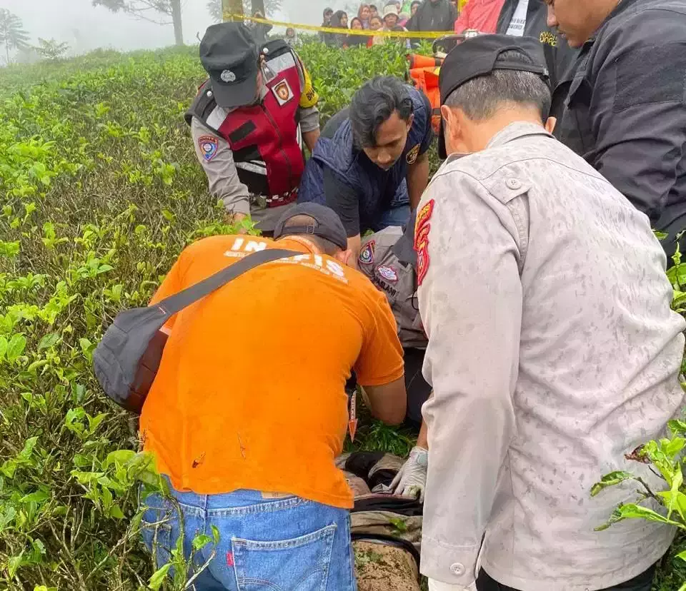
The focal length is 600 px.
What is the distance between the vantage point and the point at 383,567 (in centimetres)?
204

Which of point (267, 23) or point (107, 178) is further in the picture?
point (267, 23)

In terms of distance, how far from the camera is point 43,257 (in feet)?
10.8

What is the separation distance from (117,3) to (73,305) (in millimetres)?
51556

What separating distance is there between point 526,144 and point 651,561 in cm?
94

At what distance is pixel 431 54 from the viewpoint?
22.9 ft

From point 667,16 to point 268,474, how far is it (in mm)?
1904

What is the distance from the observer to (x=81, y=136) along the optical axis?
5.78 m

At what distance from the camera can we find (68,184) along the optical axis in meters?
4.37

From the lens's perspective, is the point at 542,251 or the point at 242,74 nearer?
the point at 542,251

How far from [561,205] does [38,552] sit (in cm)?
153

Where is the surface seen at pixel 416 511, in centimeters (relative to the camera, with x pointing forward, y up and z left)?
(228, -83, -28)

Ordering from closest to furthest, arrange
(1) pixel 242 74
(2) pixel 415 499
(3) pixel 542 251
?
(3) pixel 542 251, (2) pixel 415 499, (1) pixel 242 74

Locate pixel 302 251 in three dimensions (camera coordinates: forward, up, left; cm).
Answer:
(199, 15, 13)

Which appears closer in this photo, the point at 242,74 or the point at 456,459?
the point at 456,459

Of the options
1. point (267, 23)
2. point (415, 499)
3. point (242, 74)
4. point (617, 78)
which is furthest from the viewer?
point (267, 23)

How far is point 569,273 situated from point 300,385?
82cm

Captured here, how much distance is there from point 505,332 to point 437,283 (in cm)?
16

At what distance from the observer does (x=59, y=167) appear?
4.16 m

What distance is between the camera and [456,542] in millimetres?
1252

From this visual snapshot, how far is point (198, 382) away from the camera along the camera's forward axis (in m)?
1.67

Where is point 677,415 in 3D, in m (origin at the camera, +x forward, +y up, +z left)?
(1.30, -0.26, -0.73)

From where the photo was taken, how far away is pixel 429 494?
128 centimetres
